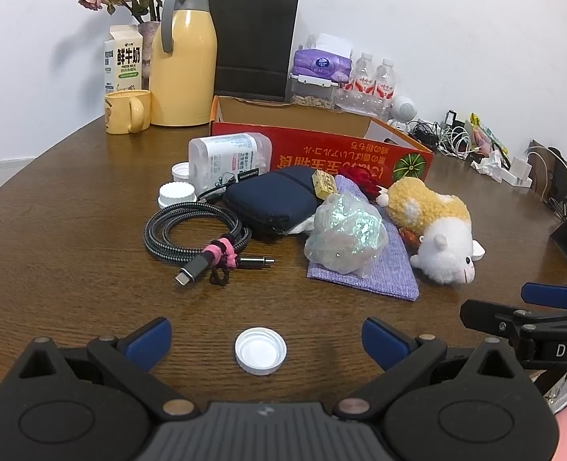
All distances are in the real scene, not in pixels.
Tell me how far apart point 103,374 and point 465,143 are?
1040 mm

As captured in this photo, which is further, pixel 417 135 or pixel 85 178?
pixel 417 135

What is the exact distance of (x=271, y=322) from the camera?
19.6 centimetres

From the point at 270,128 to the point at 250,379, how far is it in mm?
286

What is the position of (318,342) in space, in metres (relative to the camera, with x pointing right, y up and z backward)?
(0.023, -0.073, -0.187)

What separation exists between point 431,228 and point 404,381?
0.751 ft

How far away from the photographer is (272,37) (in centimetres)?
60.2

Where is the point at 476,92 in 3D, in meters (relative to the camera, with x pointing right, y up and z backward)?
(0.682, 0.489, -0.813)

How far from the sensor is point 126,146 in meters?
0.45

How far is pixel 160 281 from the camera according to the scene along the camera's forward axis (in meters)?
0.21

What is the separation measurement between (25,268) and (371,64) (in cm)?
89.7

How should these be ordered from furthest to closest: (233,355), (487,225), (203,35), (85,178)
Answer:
(203,35) > (487,225) > (85,178) > (233,355)

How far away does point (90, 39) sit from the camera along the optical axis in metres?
0.60

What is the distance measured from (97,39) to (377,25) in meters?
0.80

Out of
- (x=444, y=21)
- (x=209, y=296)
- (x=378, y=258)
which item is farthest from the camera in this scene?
(x=444, y=21)

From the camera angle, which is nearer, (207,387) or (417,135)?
(207,387)

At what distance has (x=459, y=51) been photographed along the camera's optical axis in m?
0.73

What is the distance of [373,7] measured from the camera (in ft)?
2.17

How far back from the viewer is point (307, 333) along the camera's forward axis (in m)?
0.19

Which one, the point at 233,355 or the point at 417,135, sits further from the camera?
the point at 417,135

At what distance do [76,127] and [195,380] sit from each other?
0.93m

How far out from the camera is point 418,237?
11.82 inches

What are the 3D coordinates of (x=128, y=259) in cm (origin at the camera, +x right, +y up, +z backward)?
(-12.7, -2.3, -22.2)
